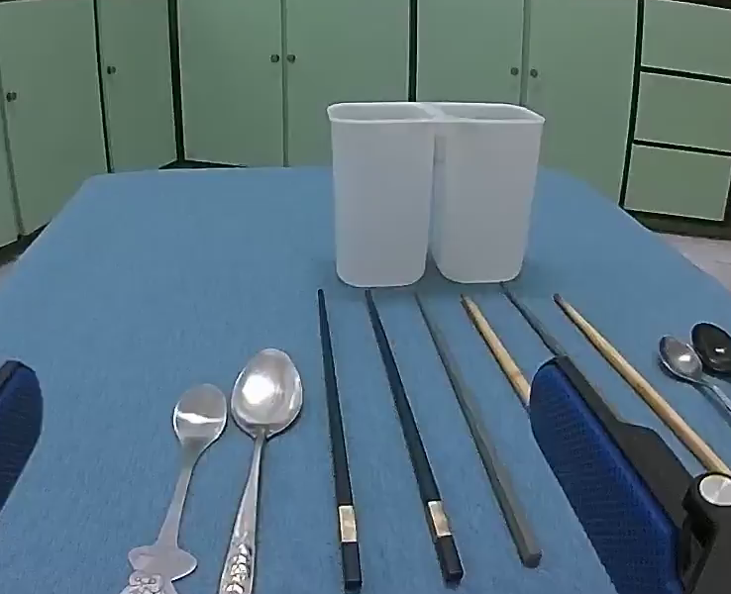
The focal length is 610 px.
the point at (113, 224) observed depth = 51.8 cm.
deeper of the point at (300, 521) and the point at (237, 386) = The point at (237, 386).
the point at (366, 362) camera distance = 35.5 cm.
